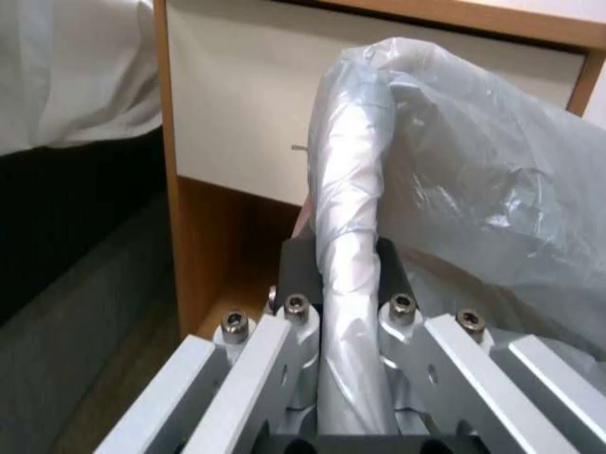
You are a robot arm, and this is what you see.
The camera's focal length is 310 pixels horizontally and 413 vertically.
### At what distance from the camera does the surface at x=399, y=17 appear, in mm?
246mm

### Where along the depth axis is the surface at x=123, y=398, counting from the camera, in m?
0.486m

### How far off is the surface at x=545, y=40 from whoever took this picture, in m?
0.231m

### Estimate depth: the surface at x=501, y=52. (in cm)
24.0cm

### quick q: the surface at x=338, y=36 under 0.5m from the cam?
yep

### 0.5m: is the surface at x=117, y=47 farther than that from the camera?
nope

